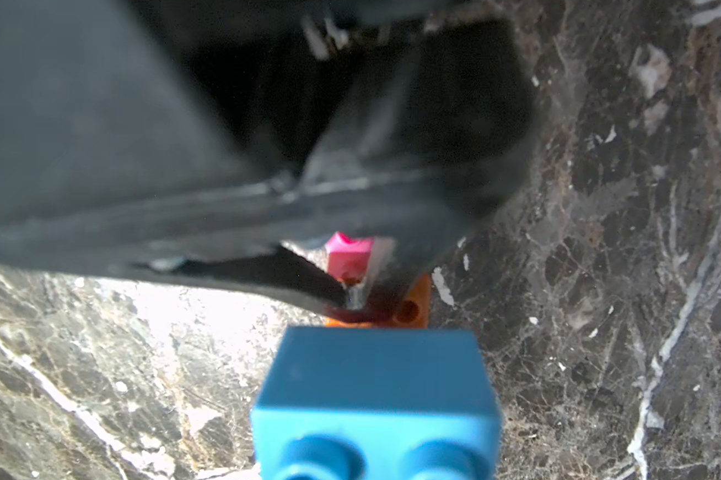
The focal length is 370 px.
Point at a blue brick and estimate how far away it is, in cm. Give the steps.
Location: (376, 412)
Endpoints: (255, 446), (498, 446)
Span in the image = 498 - 255 = 243 px
Real span: about 3.2 cm
Distance = focal length * real span / span in the image = 370 * 3.2 / 243 = 4.9 cm
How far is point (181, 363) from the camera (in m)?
0.162
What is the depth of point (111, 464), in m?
0.181
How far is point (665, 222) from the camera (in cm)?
15.0
